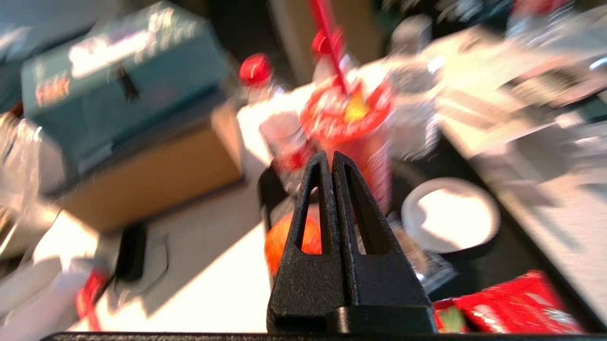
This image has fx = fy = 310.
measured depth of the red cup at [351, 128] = 30cm
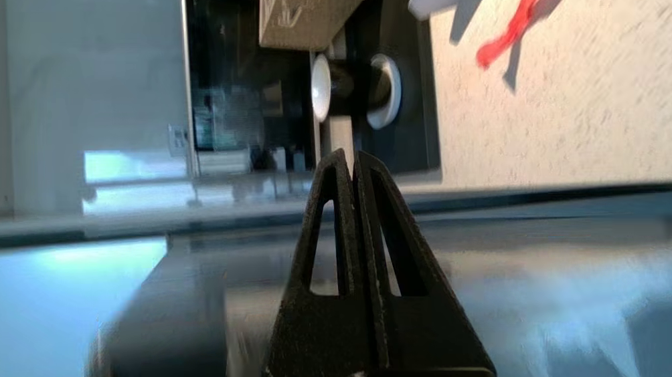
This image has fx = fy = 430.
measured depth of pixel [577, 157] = 36cm
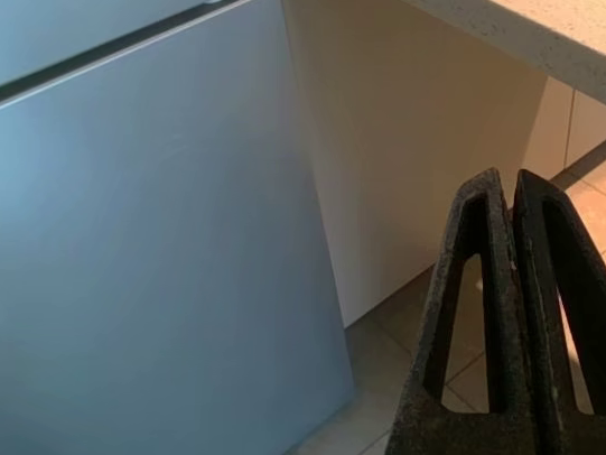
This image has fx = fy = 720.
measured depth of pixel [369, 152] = 109cm
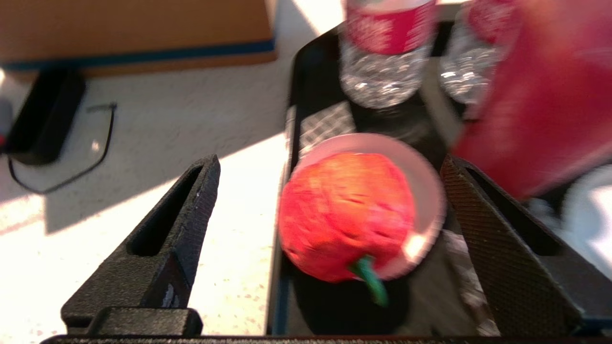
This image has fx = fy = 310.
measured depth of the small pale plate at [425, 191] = 23cm
